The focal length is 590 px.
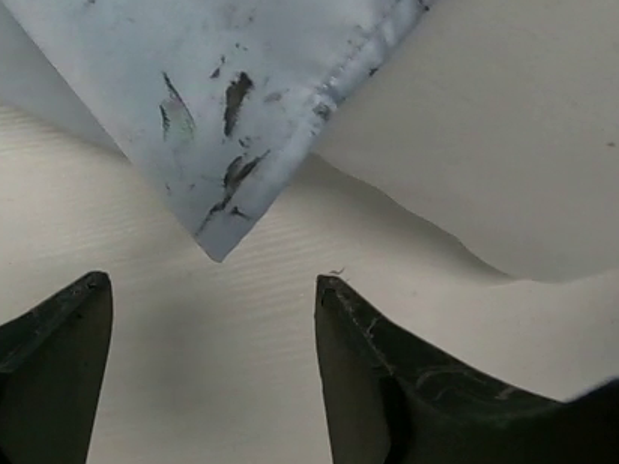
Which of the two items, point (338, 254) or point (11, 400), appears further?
point (338, 254)

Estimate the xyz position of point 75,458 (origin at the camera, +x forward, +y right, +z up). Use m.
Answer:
(0.115, -0.047, -0.046)

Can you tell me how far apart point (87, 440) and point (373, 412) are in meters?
0.069

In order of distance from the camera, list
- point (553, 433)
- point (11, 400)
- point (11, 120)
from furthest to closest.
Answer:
point (11, 120) > point (11, 400) > point (553, 433)

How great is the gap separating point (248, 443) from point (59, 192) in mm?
159

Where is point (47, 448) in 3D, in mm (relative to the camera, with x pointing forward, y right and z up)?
(96, -45, -37)

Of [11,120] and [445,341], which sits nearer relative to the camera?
[11,120]

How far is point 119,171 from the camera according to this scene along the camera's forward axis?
0.269 meters

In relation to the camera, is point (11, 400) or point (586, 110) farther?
point (586, 110)

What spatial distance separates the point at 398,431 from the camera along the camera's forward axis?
74 mm

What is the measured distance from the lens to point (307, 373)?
1.008ft

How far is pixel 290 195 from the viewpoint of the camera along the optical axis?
0.292 metres

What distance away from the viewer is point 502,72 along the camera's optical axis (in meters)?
0.151

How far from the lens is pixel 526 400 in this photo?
0.078m

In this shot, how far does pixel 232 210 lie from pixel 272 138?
21 millimetres

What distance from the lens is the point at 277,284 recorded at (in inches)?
11.66

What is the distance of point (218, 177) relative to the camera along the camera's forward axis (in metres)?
0.136

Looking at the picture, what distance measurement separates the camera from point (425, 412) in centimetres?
6.7

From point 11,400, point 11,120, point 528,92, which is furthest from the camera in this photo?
point 11,120

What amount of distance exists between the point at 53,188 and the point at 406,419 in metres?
0.234

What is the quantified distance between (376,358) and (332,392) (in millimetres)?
35

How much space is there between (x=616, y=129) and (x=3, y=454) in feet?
0.530

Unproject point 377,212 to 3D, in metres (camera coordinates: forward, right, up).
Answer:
(0.304, 0.034, 0.010)
